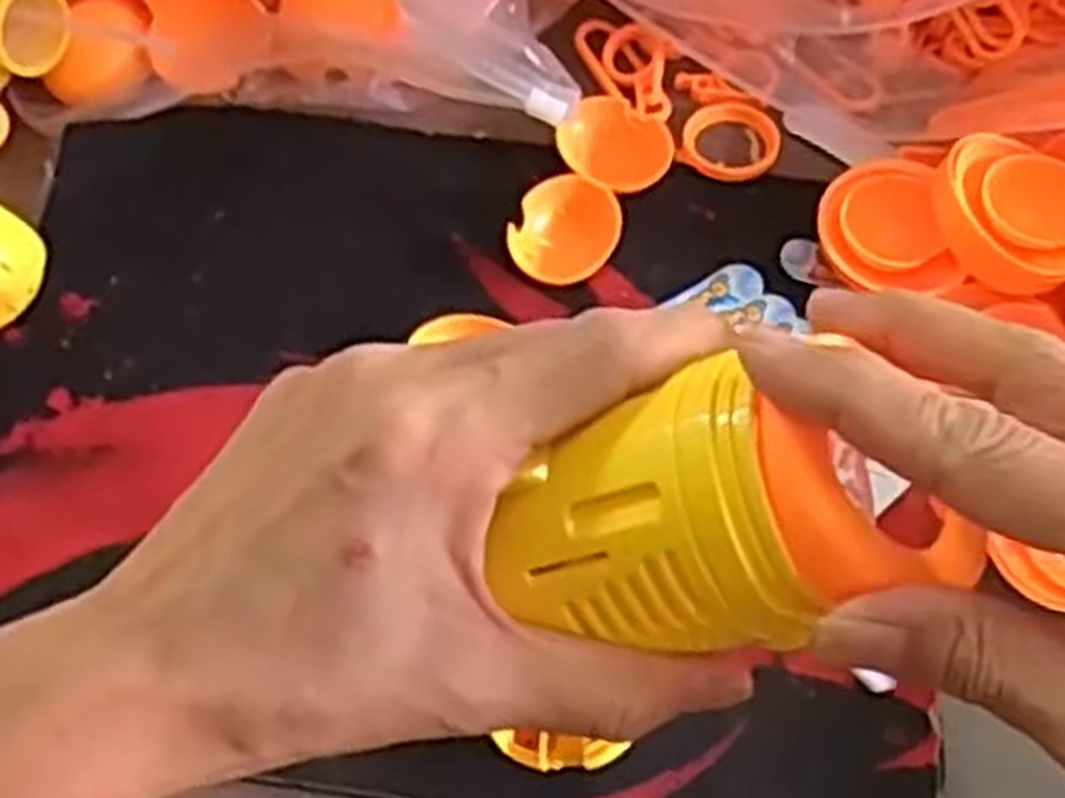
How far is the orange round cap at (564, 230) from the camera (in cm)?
43.4
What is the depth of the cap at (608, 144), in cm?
45.2
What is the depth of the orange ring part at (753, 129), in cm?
46.3
